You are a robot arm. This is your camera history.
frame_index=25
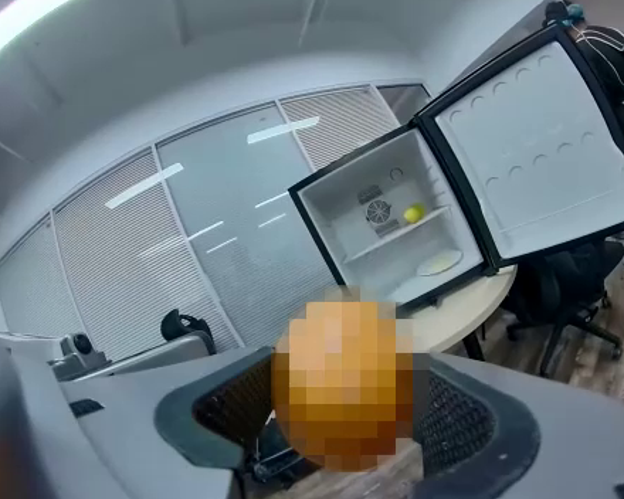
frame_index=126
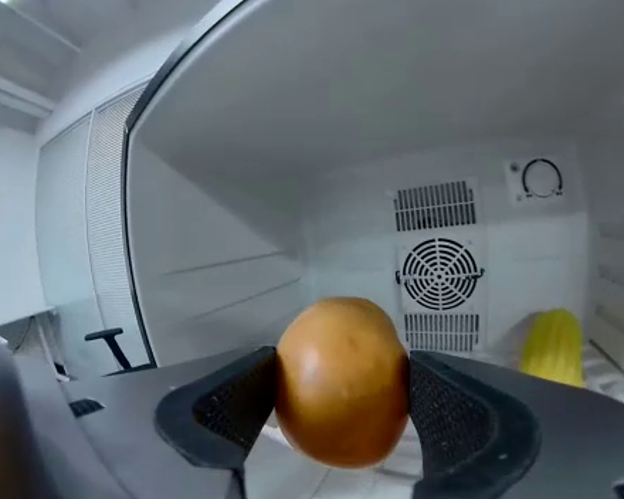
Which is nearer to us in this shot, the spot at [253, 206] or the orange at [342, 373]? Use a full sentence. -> Checking the spot at [253, 206] against the orange at [342, 373], the one with less depth is the orange at [342, 373].
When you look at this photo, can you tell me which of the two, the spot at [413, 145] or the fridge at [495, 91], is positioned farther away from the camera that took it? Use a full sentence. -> Out of the spot at [413, 145] and the fridge at [495, 91], the one further from the camera is the spot at [413, 145].
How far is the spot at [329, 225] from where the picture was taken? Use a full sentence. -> The spot at [329, 225] appears at a camera distance of 10.8 inches.
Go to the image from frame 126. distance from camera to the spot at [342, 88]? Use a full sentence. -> The depth at the spot at [342, 88] is 4.1 inches.
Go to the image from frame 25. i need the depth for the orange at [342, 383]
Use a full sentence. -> The orange at [342, 383] lies at roughly 3.0 inches from the camera.
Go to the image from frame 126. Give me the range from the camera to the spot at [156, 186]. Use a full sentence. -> Looking through the camera, the spot at [156, 186] is about 5.8 inches away.
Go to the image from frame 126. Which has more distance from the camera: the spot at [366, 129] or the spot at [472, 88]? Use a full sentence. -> Checking the spot at [472, 88] against the spot at [366, 129], the farther from the camera turns out to be the spot at [366, 129].
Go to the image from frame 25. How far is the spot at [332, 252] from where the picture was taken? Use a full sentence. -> The distance between the camera and the spot at [332, 252] comes out to 22.8 inches.
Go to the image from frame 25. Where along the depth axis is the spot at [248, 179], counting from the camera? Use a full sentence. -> Relative to the camera, the spot at [248, 179] sits at a depth of 63.2 inches.
